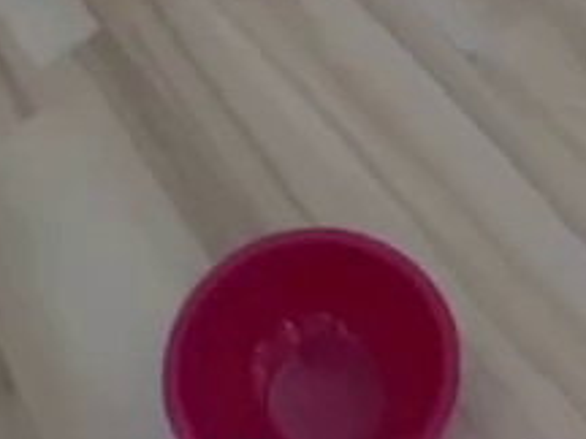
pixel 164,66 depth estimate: 48.5 centimeters.
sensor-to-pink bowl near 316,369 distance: 37.7 centimeters.
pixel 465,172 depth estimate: 42.3 centimeters.
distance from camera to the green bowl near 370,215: Green bowl not visible.
